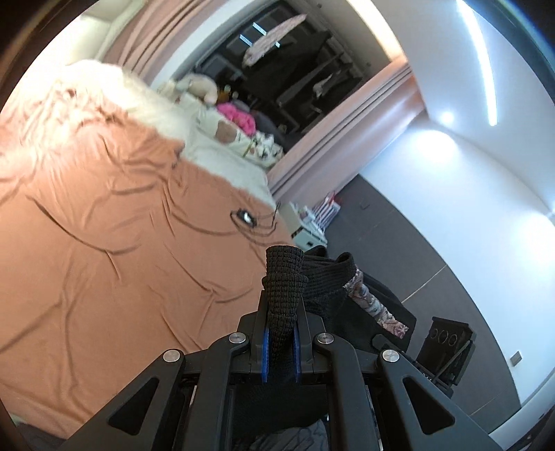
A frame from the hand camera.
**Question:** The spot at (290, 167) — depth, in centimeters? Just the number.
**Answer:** 168.0

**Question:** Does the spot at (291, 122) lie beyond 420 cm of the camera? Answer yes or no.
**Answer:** no

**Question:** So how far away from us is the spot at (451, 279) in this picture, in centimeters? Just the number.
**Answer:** 119.8

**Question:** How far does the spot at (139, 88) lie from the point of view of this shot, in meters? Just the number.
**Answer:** 0.768

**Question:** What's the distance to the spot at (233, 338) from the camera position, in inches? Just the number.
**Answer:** 3.0

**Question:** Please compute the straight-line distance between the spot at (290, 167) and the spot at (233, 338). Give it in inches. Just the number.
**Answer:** 68.0

